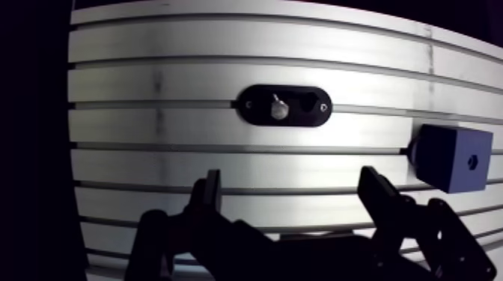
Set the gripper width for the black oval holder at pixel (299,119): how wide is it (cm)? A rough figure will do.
4 cm

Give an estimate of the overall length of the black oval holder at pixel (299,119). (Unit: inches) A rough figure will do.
4 in

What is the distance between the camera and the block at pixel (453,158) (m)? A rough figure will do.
0.26 m

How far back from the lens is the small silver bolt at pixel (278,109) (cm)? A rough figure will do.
26 cm

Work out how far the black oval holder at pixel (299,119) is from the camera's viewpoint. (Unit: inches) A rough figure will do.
12 in

